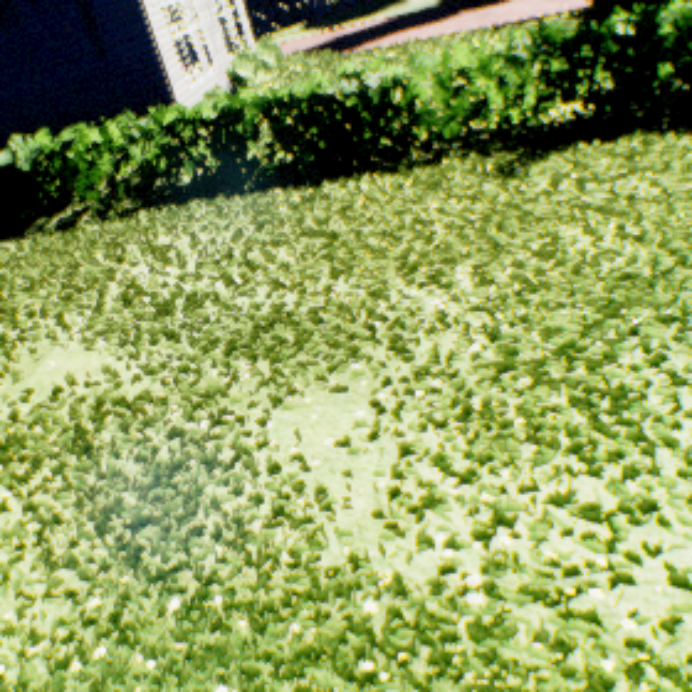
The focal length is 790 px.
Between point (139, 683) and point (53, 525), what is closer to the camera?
point (139, 683)

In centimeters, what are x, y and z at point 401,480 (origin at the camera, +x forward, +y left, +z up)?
(566, -33, -93)

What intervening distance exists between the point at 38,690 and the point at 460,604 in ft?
7.94

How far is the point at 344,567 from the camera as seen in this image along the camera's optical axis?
5006mm

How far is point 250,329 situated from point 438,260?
2382 millimetres

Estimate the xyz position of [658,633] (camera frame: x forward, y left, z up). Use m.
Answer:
(4.43, -1.53, -1.46)

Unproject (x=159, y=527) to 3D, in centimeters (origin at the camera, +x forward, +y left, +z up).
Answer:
(539, 132, -126)

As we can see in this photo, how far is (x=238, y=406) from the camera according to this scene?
674cm

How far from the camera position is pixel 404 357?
7273 mm

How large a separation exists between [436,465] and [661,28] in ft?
31.9

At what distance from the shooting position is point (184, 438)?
6.40 metres

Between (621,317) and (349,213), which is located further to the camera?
(349,213)

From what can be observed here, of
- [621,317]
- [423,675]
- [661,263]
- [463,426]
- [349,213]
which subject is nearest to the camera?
[423,675]

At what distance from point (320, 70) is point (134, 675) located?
1989 centimetres

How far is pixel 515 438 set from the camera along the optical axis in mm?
6059

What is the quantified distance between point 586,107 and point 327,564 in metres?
10.3

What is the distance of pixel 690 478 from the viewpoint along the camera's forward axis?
17.9 ft

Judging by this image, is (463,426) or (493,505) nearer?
(493,505)

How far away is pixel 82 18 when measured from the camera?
54.3 ft

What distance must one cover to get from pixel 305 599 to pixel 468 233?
608 cm

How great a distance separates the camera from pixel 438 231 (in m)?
10.1

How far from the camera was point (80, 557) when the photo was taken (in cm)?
528

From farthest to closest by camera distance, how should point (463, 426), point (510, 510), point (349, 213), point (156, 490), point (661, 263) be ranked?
point (349, 213), point (661, 263), point (463, 426), point (156, 490), point (510, 510)
